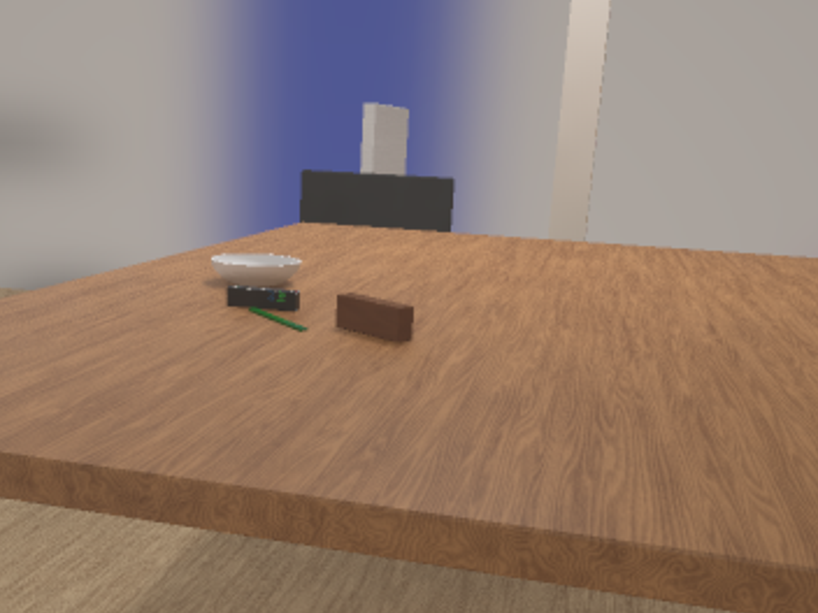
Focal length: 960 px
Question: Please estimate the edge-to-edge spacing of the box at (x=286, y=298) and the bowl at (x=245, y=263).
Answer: 0.108 m.

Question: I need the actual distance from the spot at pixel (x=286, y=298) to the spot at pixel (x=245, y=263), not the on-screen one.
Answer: 0.253 m.

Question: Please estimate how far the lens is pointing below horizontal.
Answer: 10 degrees.

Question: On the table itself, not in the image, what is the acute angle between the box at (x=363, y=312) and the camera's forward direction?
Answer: 47 degrees.

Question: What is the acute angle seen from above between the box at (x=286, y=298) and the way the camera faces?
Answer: 81 degrees.

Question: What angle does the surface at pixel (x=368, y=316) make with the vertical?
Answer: 1 degree.

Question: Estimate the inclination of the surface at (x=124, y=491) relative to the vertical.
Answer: 0 degrees.

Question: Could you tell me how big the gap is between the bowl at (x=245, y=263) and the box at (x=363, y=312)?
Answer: 0.226 m.

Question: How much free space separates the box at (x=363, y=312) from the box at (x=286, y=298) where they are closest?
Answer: 0.084 m.

